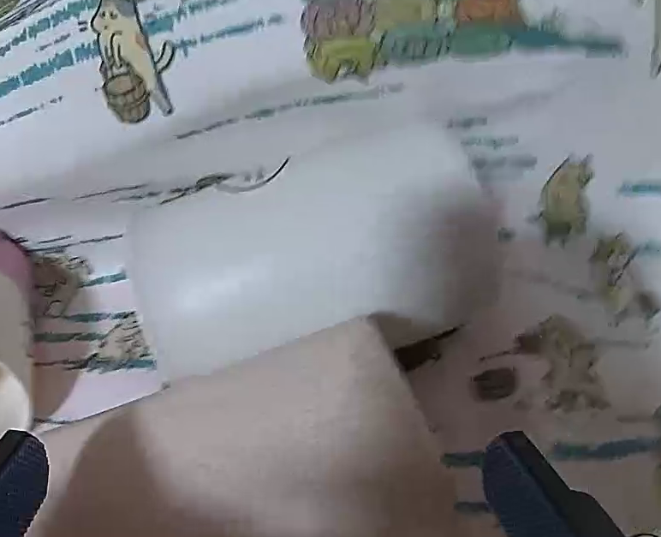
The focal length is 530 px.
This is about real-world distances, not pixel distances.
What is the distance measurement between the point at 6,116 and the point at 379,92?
0.518 feet

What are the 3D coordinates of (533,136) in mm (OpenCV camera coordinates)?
(81, -51, 191)

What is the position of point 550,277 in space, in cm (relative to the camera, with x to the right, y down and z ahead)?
(9.5, 0.3, 21.2)

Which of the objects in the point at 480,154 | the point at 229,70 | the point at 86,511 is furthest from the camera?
the point at 480,154

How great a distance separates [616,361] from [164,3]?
0.210m

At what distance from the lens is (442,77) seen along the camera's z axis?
0.172 meters

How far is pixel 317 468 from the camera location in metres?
0.110

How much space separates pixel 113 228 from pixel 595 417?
0.232 meters

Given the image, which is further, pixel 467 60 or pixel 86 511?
pixel 467 60

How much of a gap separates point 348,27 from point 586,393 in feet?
0.488

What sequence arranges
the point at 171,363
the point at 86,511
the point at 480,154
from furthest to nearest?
the point at 480,154 → the point at 171,363 → the point at 86,511

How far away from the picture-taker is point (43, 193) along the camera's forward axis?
221 millimetres

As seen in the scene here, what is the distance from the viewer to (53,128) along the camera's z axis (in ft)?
0.631

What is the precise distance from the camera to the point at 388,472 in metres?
0.108

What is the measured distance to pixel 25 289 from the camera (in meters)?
0.254

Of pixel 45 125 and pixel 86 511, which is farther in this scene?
pixel 45 125

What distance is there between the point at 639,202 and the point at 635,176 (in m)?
0.013

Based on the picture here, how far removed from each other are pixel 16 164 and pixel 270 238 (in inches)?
5.50

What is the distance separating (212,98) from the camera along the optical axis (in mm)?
180

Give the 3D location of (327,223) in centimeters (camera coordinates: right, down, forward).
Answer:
(-0.1, -1.3, 15.4)

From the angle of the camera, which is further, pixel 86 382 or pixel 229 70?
pixel 86 382

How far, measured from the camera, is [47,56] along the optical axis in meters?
0.176

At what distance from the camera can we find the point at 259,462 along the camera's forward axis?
0.112m
